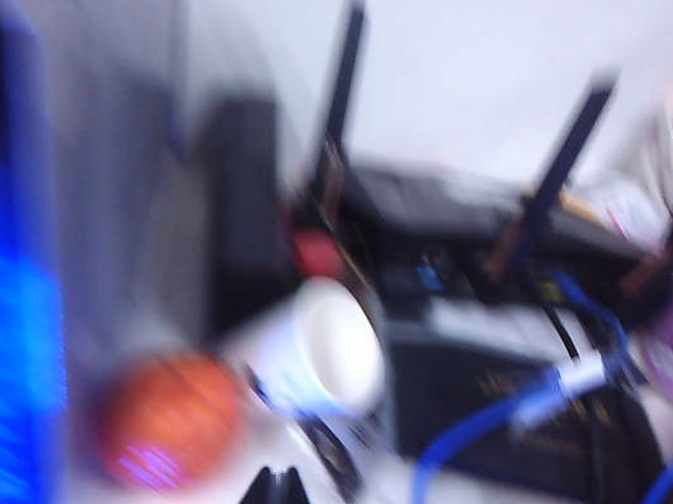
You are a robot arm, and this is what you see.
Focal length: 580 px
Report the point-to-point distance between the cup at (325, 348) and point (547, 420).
About 5.9 in.
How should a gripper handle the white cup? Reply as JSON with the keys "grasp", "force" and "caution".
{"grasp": "close the fingers around the side wall", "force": "gentle", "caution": "avoid crushing it or knocking nearby items"}
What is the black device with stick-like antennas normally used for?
Providing a wireless network connection
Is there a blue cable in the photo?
Yes, a blue cable is visible.
